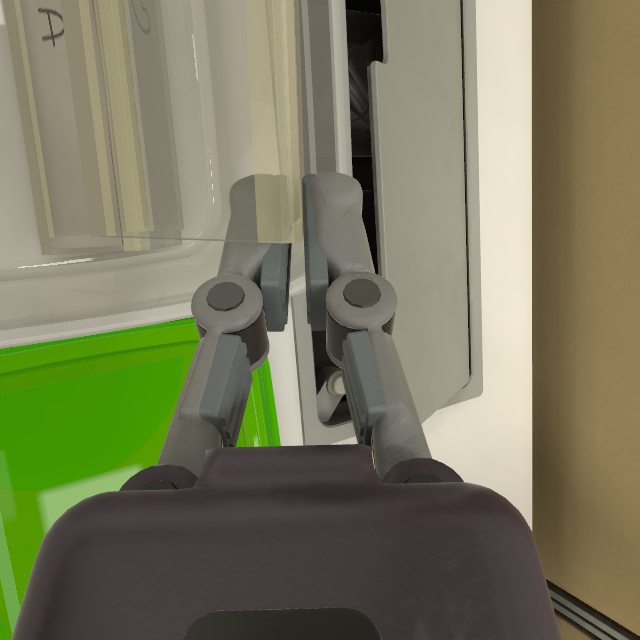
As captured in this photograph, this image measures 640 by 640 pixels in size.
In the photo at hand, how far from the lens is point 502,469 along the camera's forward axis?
0.375m

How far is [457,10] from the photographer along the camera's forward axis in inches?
11.83

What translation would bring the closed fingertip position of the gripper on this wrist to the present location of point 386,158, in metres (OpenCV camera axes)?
(0.034, -0.052, 0.117)

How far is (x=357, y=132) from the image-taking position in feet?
1.078

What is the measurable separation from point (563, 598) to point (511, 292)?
0.258 metres

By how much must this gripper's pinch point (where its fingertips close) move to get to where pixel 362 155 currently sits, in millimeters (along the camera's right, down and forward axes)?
(32, -83, 215)

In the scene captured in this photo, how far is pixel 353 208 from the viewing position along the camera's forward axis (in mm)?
112

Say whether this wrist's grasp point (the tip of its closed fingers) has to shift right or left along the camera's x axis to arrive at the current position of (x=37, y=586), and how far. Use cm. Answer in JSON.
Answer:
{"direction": "left", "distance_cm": 2.4}

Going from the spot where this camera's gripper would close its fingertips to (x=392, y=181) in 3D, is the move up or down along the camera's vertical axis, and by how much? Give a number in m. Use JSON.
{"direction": "up", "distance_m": 0.043}

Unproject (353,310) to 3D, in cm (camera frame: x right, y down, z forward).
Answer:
(0.6, -0.2, 9.3)

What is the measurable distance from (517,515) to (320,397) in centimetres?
24.0

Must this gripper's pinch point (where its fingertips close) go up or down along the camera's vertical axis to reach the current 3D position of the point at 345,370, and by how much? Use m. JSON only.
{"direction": "down", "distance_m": 0.029}

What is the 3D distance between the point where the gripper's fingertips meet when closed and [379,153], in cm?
12.8

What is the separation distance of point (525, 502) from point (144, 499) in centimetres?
39.1

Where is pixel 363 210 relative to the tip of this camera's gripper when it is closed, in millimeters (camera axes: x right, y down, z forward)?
(33, -50, 221)

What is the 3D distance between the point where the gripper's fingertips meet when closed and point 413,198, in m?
0.156

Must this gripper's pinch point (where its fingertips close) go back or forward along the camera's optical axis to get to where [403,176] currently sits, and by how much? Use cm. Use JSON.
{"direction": "forward", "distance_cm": 13.2}

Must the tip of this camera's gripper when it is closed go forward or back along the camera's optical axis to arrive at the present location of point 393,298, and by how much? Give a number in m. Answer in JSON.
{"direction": "back", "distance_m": 0.024}

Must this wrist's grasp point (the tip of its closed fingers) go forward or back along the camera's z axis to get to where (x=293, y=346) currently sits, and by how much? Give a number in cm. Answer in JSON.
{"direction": "forward", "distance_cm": 15.9}

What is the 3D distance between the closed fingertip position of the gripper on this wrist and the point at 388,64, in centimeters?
15.1
